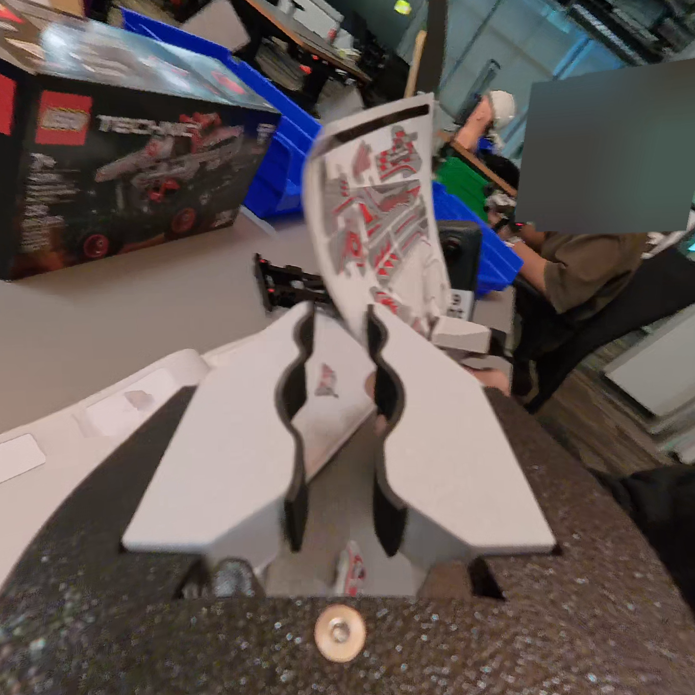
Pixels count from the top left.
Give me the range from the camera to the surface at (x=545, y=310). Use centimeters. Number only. 119.5
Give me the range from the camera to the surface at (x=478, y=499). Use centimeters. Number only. 7.1
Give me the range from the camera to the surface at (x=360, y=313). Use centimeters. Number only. 14.9
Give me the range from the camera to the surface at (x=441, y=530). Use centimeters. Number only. 6.6
